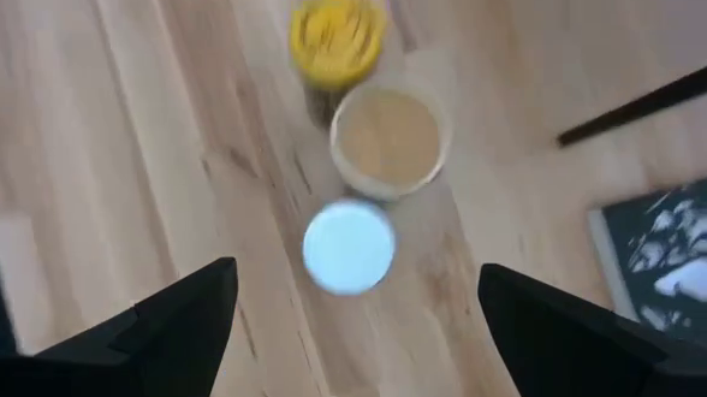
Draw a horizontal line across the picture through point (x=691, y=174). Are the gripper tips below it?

Yes.

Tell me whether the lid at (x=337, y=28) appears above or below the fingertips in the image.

In the image, the lid at (x=337, y=28) is above the fingertips.

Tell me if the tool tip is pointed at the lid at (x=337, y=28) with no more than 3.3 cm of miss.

No.

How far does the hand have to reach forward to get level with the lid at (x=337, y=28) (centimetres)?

The lid at (x=337, y=28): 11.9 cm.

